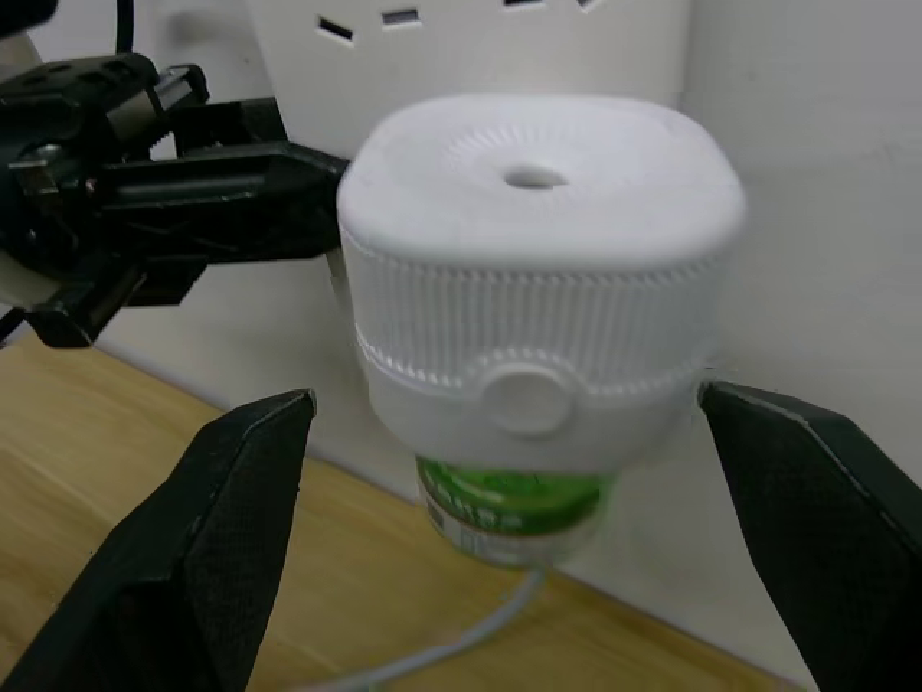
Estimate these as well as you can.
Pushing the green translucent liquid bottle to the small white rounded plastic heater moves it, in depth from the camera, closer
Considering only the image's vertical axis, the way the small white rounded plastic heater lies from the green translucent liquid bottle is up.
